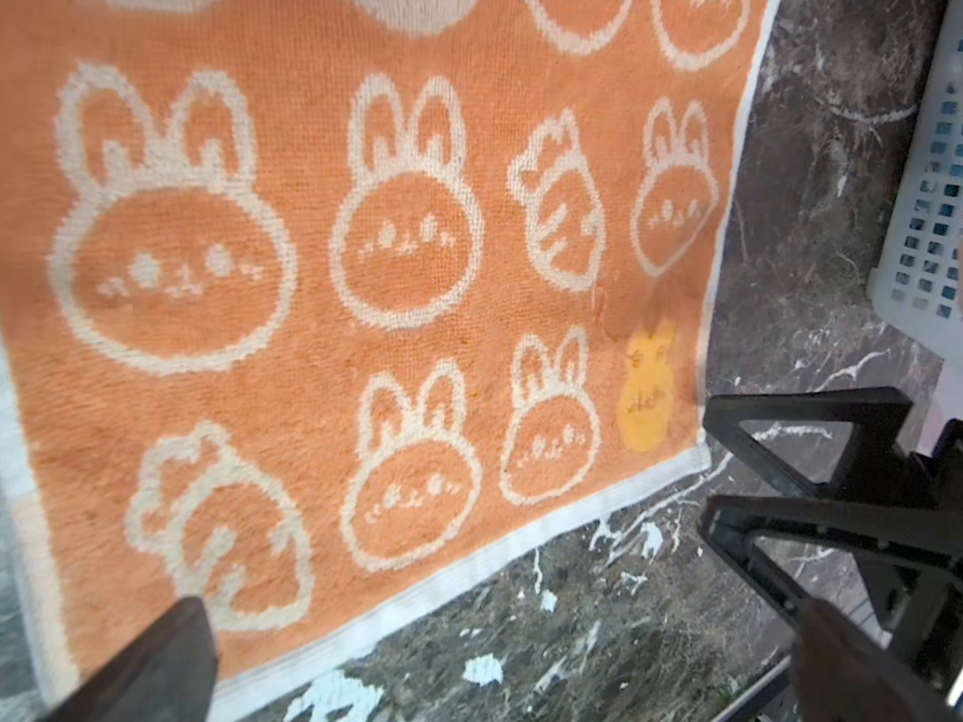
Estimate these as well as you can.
Q1. In the picture, is moving to the orange towel at (325, 27) from the centre a move away from or towards the left edge?
A1. towards

Q2. To remove the part of the orange towel at (325, 27) from the shot by discarding one half, left or right, which half goes?
A2. left

